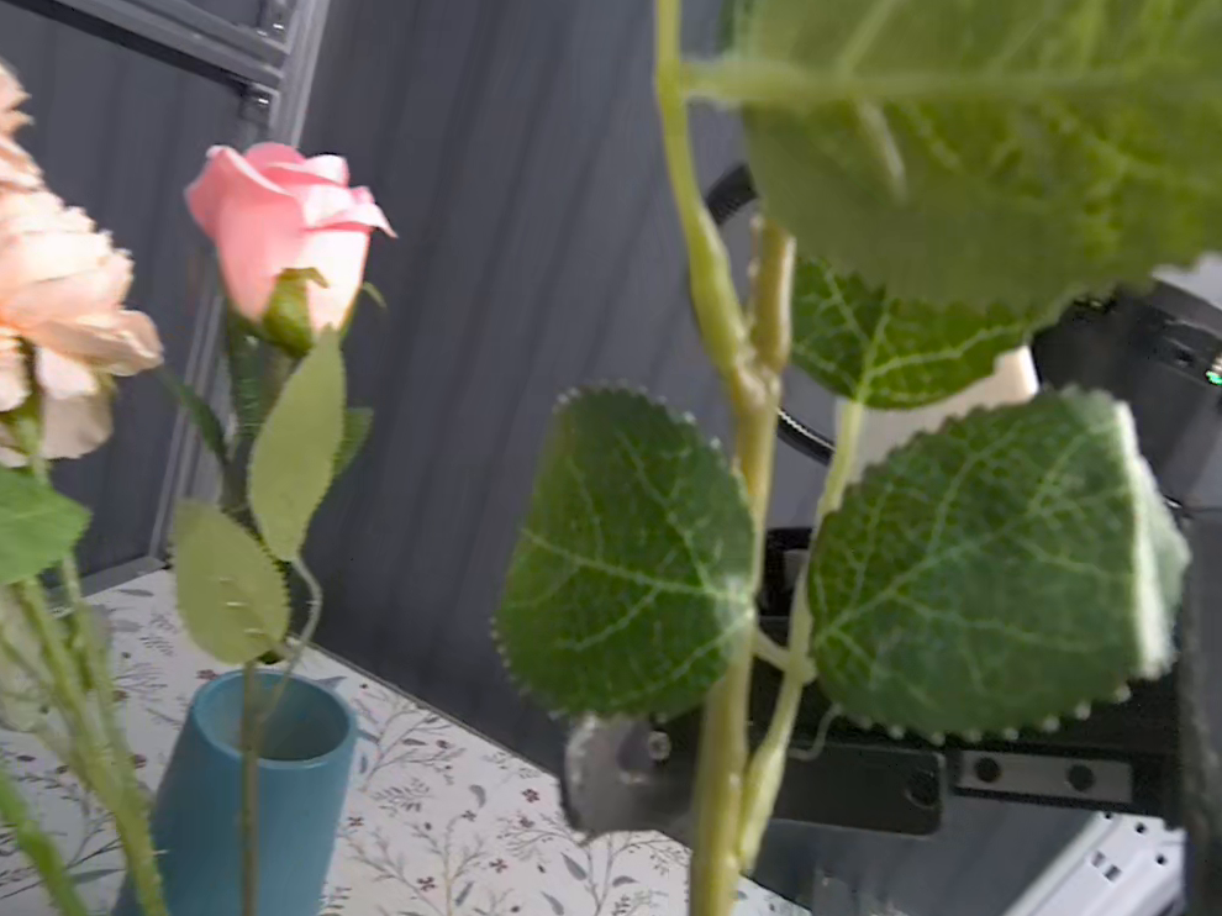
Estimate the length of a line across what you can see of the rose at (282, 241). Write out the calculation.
Actual size ≈ 4.6 cm
Opposite edges: (268, 307), (301, 154)
Size in the image = √((301 − 268)² + (307 − 154)²) = 157 px
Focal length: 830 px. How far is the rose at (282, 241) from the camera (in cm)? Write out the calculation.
Depth = focal length × actual size ÷ size in the image = 830 × 4.6 ÷ 157 = 24.3 cm
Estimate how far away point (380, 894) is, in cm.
59.5
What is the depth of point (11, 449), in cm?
22.1
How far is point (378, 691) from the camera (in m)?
0.790
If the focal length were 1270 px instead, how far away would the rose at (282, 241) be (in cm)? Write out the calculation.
Depth = focal length × actual size ÷ size in the image = 1270 × 4.6 ÷ 157 = 37.2 cm
